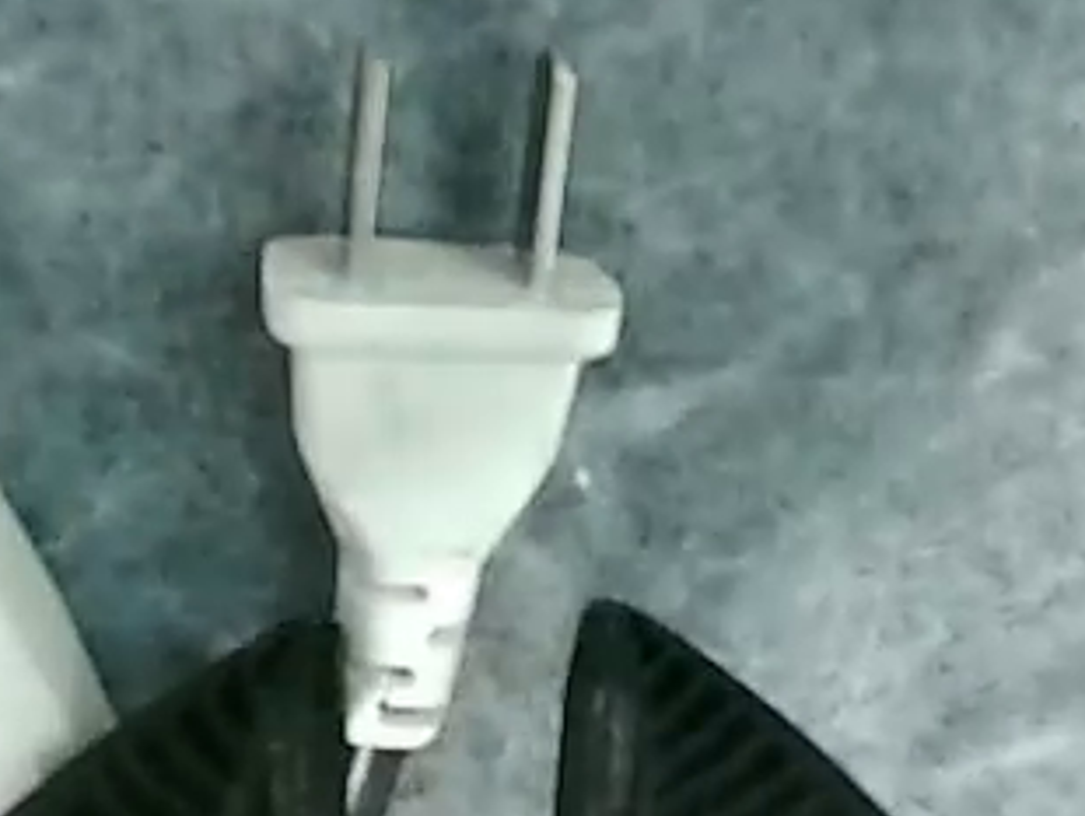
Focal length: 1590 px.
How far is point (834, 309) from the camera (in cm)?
14.8
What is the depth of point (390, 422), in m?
0.12
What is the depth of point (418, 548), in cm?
12.0
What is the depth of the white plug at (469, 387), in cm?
11.6
